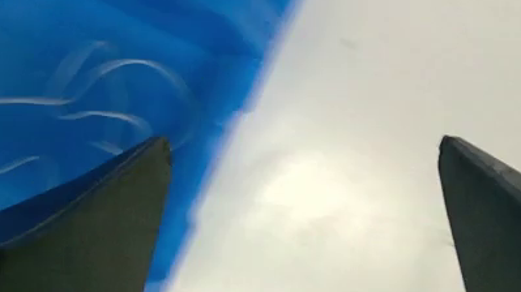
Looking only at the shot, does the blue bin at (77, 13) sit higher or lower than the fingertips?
Higher
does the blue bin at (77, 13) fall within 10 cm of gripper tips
Nope
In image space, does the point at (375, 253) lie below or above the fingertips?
Below
